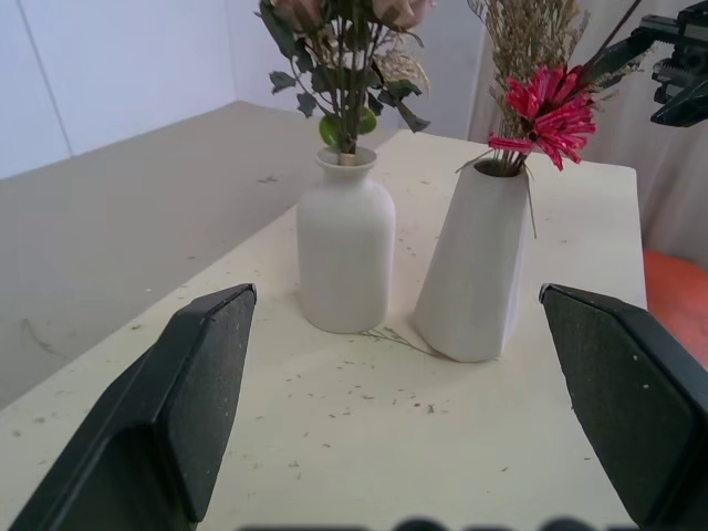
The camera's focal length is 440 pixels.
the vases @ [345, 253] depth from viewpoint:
12.5 in
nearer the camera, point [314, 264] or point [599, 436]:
point [599, 436]
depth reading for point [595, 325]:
3.3 in
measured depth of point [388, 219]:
12.9 in
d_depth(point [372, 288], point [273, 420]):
2.1 in
